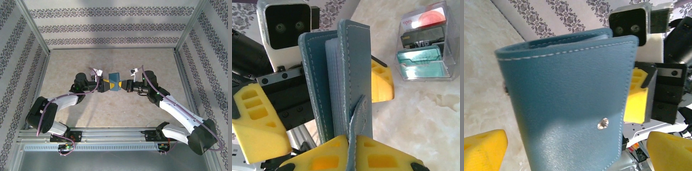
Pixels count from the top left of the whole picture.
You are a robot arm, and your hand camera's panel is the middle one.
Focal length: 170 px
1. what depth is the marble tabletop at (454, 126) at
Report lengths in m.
I'd estimate 0.27 meters.
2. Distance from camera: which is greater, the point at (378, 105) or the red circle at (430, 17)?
Looks like the point at (378, 105).
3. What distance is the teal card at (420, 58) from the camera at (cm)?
31 centimeters from the camera.
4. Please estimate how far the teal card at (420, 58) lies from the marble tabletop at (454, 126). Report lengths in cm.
About 13 centimeters apart.
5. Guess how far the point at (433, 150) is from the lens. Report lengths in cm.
Looks like 28 centimeters.
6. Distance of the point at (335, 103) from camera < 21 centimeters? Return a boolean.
true
